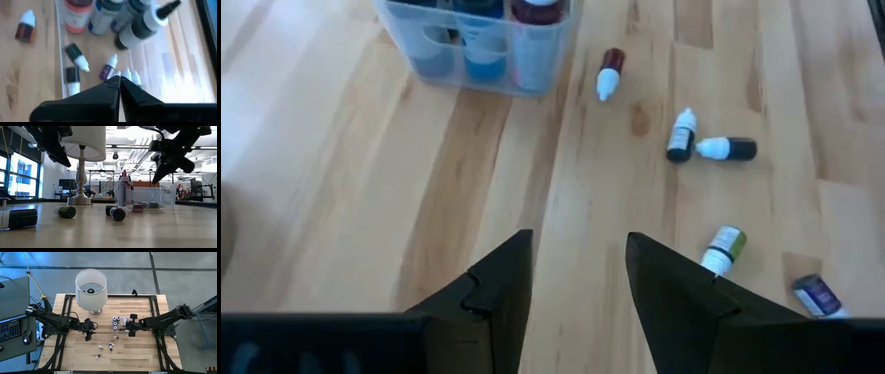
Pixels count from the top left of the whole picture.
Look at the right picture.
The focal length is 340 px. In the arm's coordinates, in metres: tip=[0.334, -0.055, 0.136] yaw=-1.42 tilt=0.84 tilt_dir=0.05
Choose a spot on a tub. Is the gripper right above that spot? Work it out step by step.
Tub: at (444, 47)
Where the gripper would land: (549, 309)
Gap right in the image ≈ -0.082 m
Gap up in the image ≈ 0.160 m
Image right, in the arm's axes = (cos(yaw), sin(yaw)) = (cos(-1.42), sin(-1.42)) = (0.150, -0.989)
Image up, in the arm's axes = (-sin(yaw), cos(yaw)) = (0.989, 0.150)
Move = gap right × image right + gap up × image up = -0.082 × (0.150, -0.989) + 0.160 × (0.989, 0.150) = (0.146, 0.105) m
New position = tip + move = (0.334, -0.055) + (0.146, 0.105) = (0.480, 0.050) m
Length of the move = √(0.146² + 0.105²) = 0.180 m
Lined up (within 0.02 m)? 0.180 ≥ 0.02, so no
